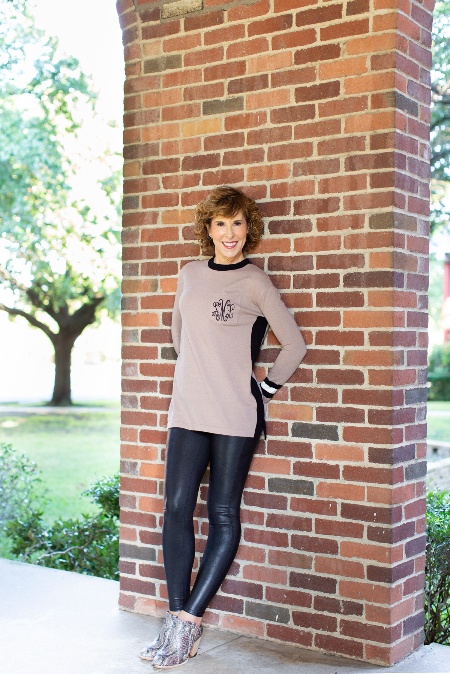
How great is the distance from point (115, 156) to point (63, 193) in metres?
1.32

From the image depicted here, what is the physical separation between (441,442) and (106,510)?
6.78 metres

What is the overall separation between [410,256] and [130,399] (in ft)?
5.33

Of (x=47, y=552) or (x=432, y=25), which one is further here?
(x=47, y=552)

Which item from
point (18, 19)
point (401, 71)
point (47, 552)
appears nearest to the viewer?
point (401, 71)

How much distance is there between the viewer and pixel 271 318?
3.01 metres

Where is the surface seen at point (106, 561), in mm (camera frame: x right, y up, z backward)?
(-815, -1546, -4645)

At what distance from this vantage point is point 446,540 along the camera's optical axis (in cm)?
355

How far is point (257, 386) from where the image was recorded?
3111 millimetres

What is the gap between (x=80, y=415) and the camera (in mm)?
18016

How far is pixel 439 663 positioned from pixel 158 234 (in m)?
2.41

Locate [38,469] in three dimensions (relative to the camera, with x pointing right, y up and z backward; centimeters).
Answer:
(-311, -221, -1130)

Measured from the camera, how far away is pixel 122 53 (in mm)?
3801

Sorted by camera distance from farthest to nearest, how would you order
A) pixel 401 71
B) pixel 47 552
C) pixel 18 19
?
pixel 18 19
pixel 47 552
pixel 401 71

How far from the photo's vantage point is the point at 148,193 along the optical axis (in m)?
3.60

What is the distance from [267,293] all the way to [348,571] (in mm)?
1266

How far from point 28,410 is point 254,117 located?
17.1m

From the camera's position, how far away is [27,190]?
437 inches

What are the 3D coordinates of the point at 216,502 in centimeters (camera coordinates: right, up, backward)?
(-4, -75, -304)

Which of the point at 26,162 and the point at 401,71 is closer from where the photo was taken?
the point at 401,71

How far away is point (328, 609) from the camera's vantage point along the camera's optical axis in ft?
9.82

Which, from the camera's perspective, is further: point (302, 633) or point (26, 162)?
point (26, 162)

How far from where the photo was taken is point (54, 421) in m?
16.8
